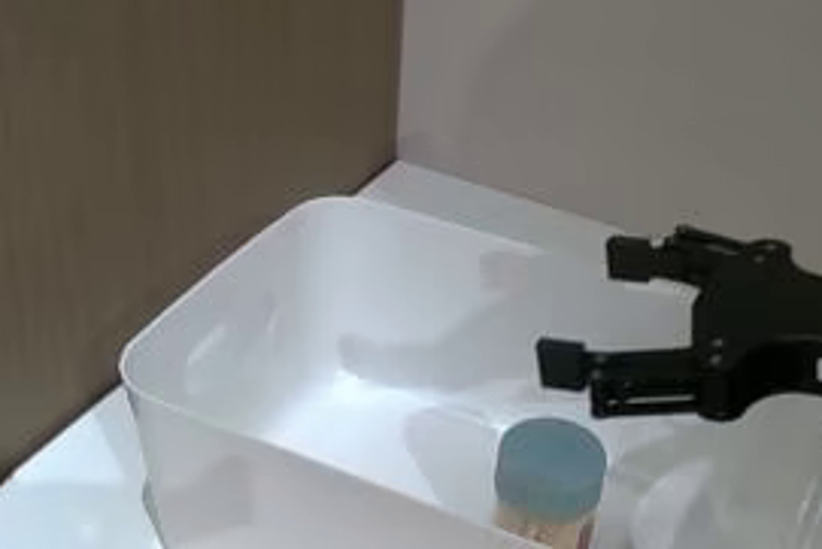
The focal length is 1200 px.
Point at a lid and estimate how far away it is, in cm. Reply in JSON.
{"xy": [550, 474], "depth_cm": 53.5}
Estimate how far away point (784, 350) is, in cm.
42.2
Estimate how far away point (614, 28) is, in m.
0.811
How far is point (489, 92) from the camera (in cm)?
87.5
